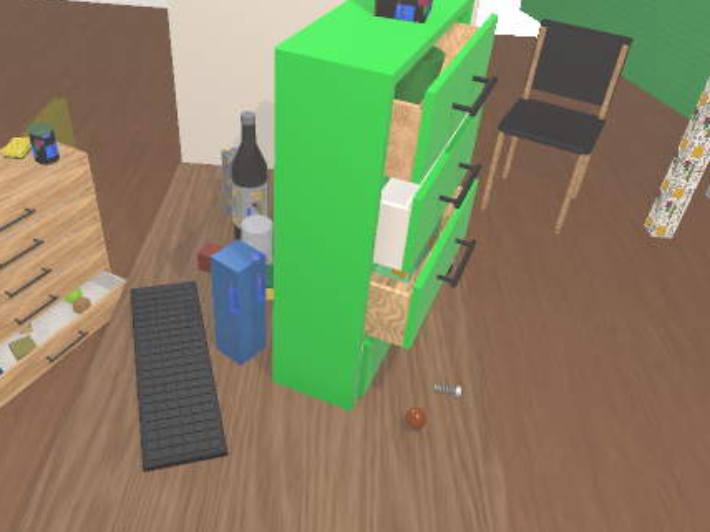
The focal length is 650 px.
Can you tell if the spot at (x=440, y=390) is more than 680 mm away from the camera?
yes
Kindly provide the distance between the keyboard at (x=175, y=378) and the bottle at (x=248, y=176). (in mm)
462 mm
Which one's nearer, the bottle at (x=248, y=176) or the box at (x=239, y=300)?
the box
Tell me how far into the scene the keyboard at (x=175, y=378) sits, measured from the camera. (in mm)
1126 mm
